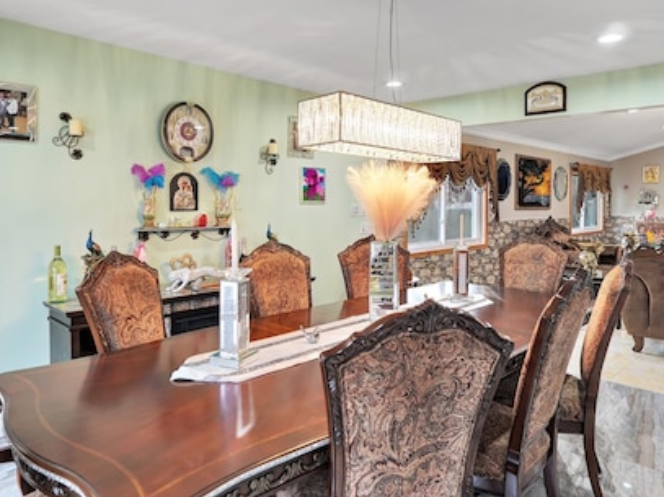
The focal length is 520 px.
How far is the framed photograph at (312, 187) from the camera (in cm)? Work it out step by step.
Opposite edges: (313, 167), (313, 203)
Physical size ≈ 33.9 cm
Size in the image = 203 - 167 = 36 px
Distance = focal length × physical size / size in the image = 520 × 33.9 / 36 = 489.7 cm
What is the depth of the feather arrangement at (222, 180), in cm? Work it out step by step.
Opposite edges: (199, 172), (239, 180)
Physical size ≈ 31.7 cm
Size in the image = √((239 - 199)² + (180 - 172)²) = 41 px
Distance = focal length × physical size / size in the image = 520 × 31.7 / 41 = 402.0 cm
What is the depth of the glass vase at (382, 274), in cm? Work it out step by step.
Opposite edges: (381, 241), (381, 316)
Physical size ≈ 37.7 cm
Size in the image = 316 - 241 = 75 px
Distance = focal length × physical size / size in the image = 520 × 37.7 / 75 = 261.4 cm
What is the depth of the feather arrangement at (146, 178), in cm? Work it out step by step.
Opposite edges: (131, 172), (165, 172)
Physical size ≈ 24.0 cm
Size in the image = 165 - 131 = 34 px
Distance = focal length × physical size / size in the image = 520 × 24.0 / 34 = 367.1 cm
